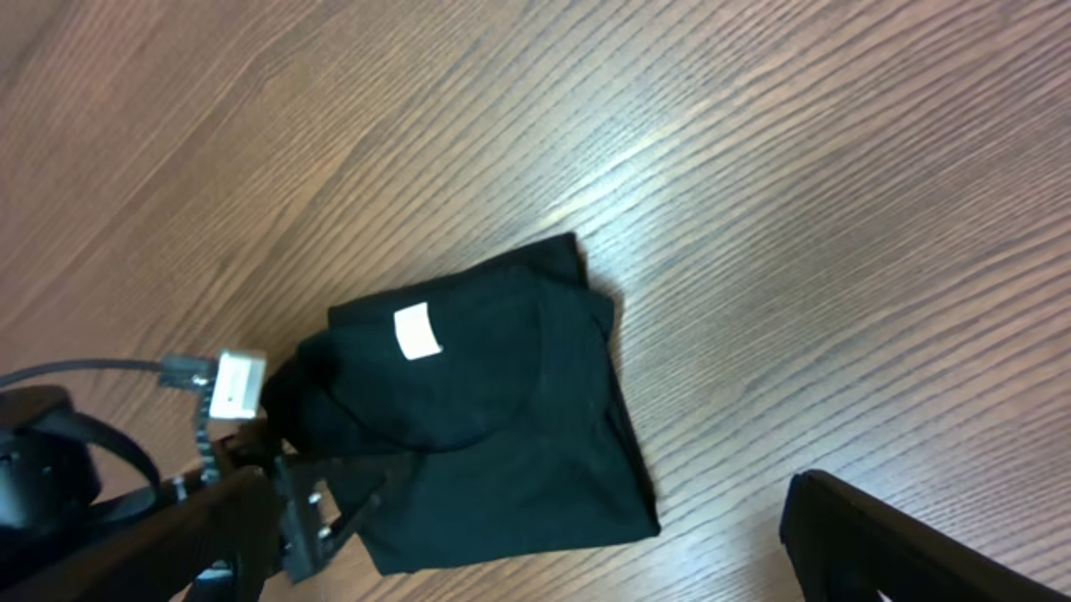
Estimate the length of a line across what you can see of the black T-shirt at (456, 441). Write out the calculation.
Physical span ≈ 20.2 cm
Edge pixels: (423, 283), (482, 560)
Span in pixels = sqrt((482 - 423)^2 + (560 - 283)^2) = 283 px
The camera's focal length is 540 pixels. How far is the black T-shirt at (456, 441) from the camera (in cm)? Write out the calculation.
Distance = focal length * physical span / span in pixels = 540 * 20.2 / 283 = 38.5 cm
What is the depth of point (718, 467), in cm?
35.5
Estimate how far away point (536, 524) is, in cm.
37.3
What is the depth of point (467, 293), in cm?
35.5
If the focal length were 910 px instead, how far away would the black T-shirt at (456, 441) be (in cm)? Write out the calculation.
Distance = focal length * physical span / span in pixels = 910 * 20.2 / 283 = 65.0 cm
